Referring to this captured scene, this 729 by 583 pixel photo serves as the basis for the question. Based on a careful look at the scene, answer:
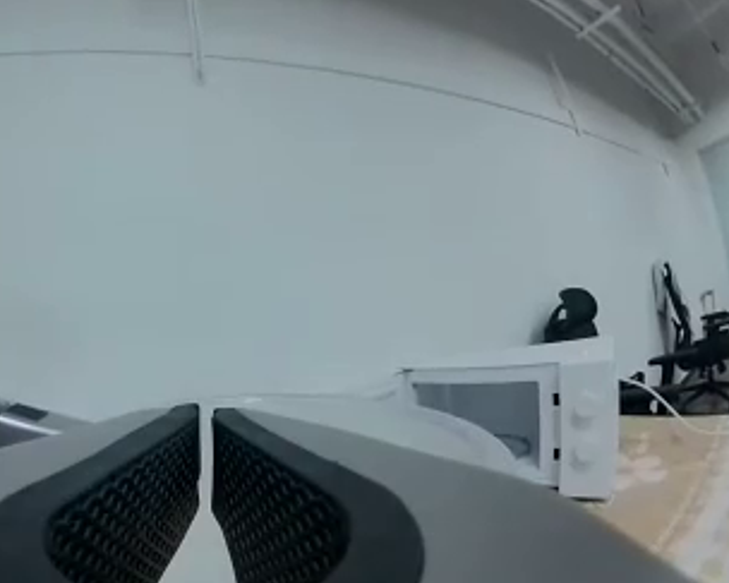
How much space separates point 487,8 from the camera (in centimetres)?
231.4

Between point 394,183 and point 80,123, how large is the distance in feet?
3.827

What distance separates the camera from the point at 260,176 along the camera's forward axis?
43.79 inches

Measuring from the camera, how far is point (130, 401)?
0.843 meters

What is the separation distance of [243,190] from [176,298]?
0.407 metres

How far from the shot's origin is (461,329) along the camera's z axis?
153.8cm

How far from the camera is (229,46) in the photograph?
1.115 m

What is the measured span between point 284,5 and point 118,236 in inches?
50.01

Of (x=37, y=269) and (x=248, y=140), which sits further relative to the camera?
(x=248, y=140)

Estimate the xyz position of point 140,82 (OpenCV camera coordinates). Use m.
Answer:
(-0.692, -0.696, 0.906)

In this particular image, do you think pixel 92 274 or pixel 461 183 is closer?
pixel 92 274

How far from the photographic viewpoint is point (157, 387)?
2.904 ft

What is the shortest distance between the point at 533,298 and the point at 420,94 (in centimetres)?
109.4

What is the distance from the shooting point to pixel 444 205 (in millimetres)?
1585

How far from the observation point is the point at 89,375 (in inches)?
30.82

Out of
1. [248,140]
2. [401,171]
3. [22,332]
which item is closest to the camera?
[22,332]

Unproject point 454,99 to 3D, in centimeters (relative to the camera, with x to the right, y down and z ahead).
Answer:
(51.0, -93.3, 179.2)
